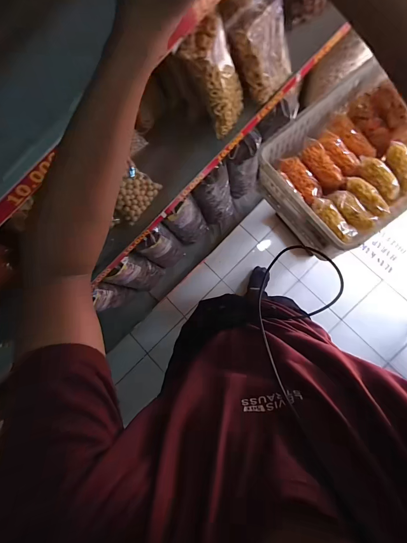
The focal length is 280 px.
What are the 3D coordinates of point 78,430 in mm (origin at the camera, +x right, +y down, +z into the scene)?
(-109, 138, 239)

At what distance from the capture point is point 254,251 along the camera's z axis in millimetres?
1548

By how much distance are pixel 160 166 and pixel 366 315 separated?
4.169 ft

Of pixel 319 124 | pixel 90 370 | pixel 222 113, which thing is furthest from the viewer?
pixel 319 124

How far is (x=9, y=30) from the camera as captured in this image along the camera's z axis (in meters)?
0.446

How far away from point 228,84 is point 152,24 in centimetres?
41.5

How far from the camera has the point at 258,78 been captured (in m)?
0.618

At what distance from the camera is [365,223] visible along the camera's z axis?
0.795 m

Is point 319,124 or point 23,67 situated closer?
point 23,67

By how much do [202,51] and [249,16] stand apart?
0.155 metres

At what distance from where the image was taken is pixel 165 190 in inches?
30.16

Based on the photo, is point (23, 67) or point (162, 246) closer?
point (23, 67)

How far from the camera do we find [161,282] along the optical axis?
1337 millimetres

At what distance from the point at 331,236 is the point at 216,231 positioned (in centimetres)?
67.1

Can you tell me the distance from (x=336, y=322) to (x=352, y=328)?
3.14 inches

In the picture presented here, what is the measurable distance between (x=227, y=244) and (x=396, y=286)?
88.8cm

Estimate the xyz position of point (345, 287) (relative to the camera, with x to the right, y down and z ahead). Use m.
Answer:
(0.741, 0.082, 1.433)

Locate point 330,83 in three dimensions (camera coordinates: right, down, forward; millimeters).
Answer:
(489, -722, 1063)

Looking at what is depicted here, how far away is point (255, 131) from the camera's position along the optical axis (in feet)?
3.132

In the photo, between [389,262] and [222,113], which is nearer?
[222,113]

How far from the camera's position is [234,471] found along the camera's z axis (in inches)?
8.45

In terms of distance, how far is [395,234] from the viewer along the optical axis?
1410 millimetres

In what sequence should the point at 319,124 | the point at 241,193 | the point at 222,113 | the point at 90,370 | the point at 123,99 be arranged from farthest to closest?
the point at 241,193, the point at 319,124, the point at 222,113, the point at 90,370, the point at 123,99
